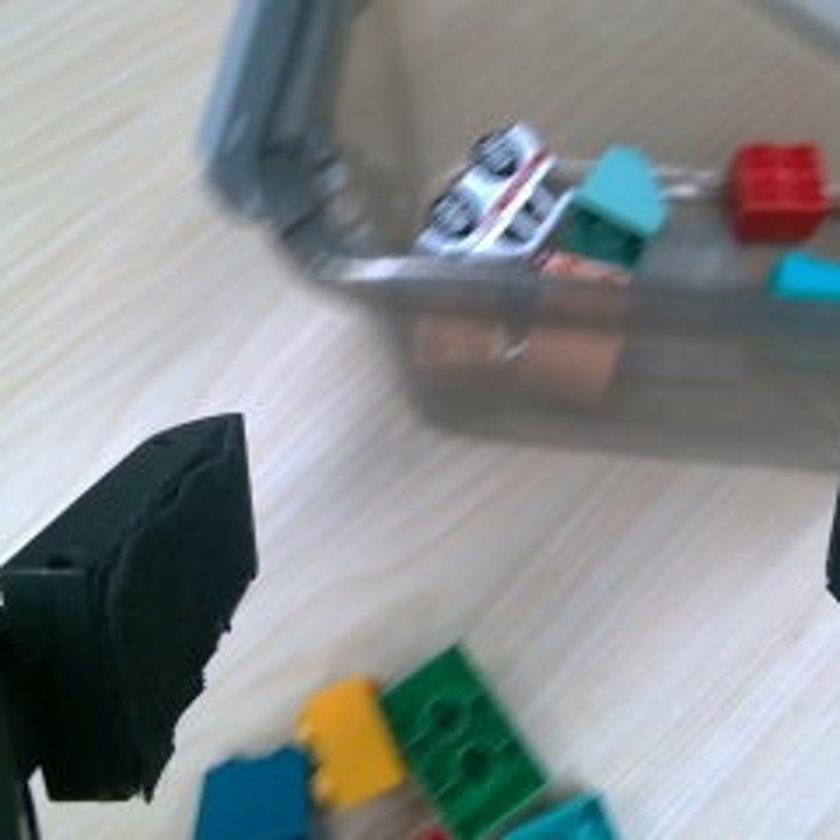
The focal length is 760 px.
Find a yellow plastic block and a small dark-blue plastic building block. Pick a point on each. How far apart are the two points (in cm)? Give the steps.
Yellow plastic block: at (344, 736), depth ≈ 21.1 cm
Small dark-blue plastic building block: at (257, 789), depth ≈ 21.6 cm
Difference in the image plane ≈ 3.1 cm
Depth difference = 21.6 - 21.1 = 0.5 cm
Distance = sqrt(difference in the image plane^2 + depth difference^2) = sqrt(3.1^2 + 0.5^2) = 3.1 cm
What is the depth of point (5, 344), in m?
0.292
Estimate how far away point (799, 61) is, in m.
0.345
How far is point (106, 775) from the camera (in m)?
0.069
